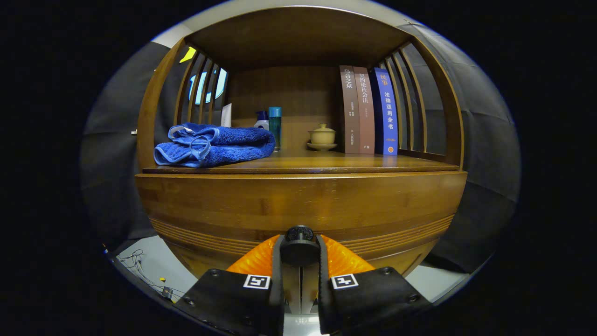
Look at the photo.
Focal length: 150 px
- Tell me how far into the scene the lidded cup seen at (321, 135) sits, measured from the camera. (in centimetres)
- 38.8 centimetres
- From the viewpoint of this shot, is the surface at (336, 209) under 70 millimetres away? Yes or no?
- no
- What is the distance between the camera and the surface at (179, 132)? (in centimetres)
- 19.7 centimetres
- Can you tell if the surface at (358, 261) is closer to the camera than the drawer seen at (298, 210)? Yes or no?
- yes
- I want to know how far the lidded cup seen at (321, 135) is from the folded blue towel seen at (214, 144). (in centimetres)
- 28.0 centimetres
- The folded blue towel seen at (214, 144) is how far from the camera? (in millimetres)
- 174 millimetres
